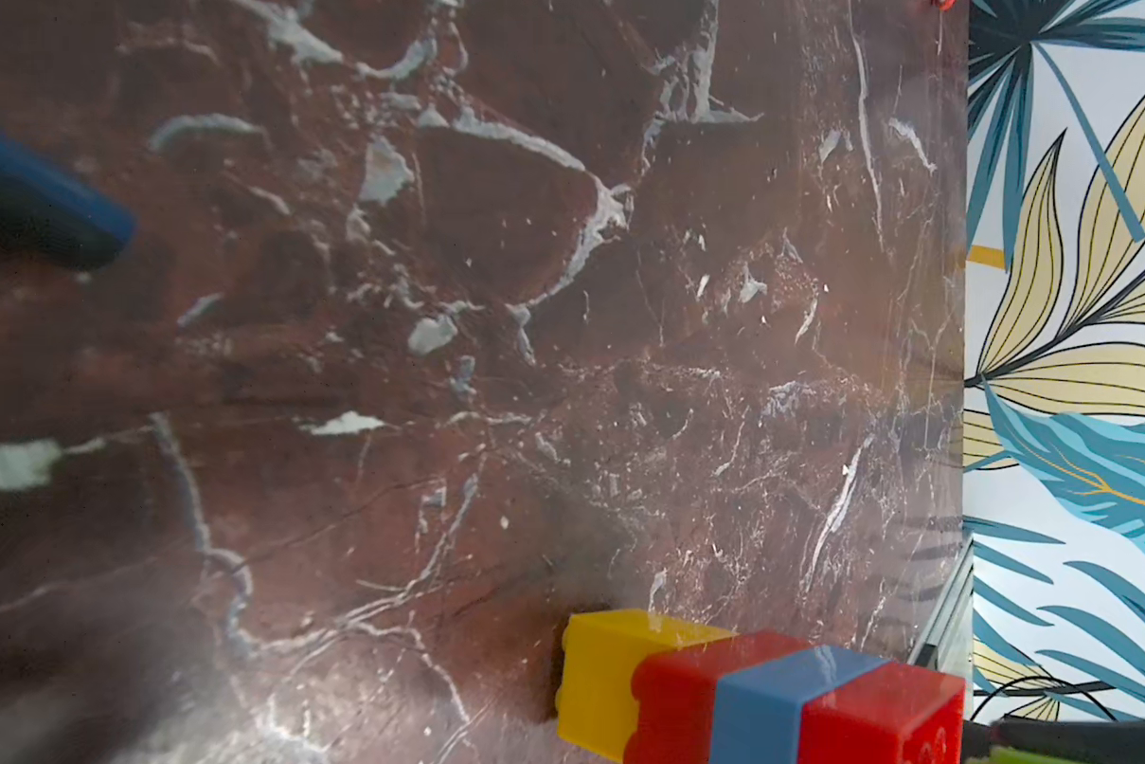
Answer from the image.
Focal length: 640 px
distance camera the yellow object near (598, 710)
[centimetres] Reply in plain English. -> Its depth is about 17.3 cm.
